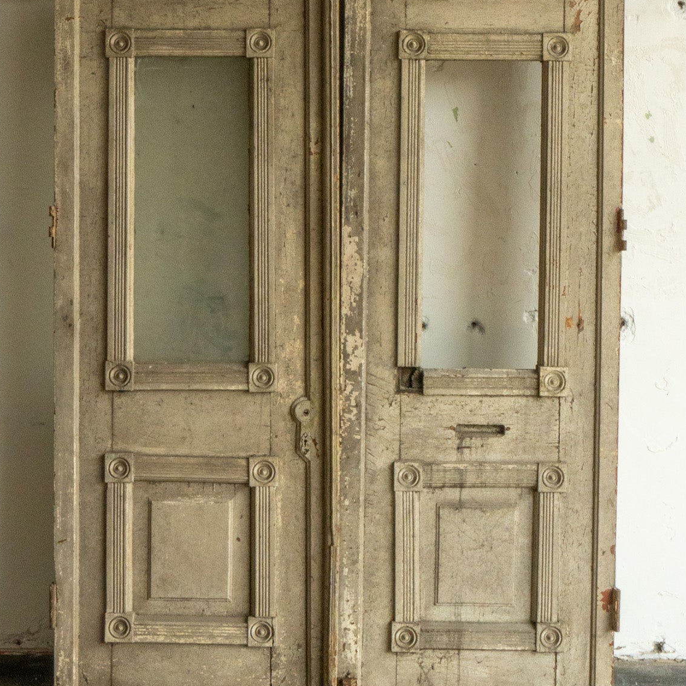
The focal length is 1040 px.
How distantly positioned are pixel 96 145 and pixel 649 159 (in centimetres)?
161

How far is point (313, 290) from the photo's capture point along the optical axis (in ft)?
9.42

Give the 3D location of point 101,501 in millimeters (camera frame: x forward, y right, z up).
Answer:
(2936, -677, -442)

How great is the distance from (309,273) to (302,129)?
399mm

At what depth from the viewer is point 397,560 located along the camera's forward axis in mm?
2927

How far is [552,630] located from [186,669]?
1.02 meters

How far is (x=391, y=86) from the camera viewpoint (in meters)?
2.82

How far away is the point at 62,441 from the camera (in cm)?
290

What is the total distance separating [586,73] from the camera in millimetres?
2834

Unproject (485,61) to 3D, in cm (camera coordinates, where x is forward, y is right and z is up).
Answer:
(292, 41, 80)

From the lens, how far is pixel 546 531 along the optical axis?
115 inches

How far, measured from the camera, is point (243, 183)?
2.89m

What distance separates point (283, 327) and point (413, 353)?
37cm

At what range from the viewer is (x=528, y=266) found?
303 cm

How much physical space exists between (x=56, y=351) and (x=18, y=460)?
454 mm

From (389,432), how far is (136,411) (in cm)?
71

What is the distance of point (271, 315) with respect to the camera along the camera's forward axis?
2874 mm

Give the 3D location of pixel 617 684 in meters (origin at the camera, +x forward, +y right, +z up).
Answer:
(3.18, 0.82, -1.01)
